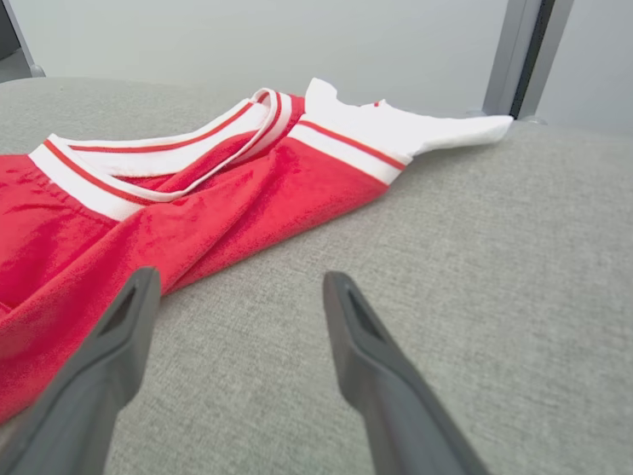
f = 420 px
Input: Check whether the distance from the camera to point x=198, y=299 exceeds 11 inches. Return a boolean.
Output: False
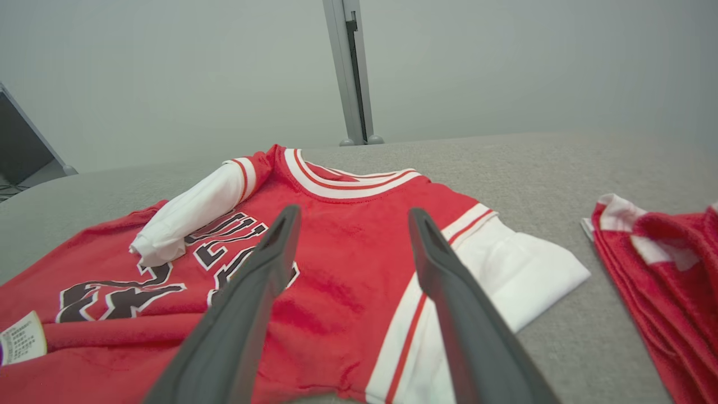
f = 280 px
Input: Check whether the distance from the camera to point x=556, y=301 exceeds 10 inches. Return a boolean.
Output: False
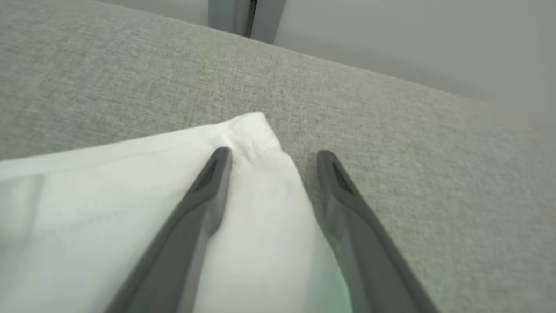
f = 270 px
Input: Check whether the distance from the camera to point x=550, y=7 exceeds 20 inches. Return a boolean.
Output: False
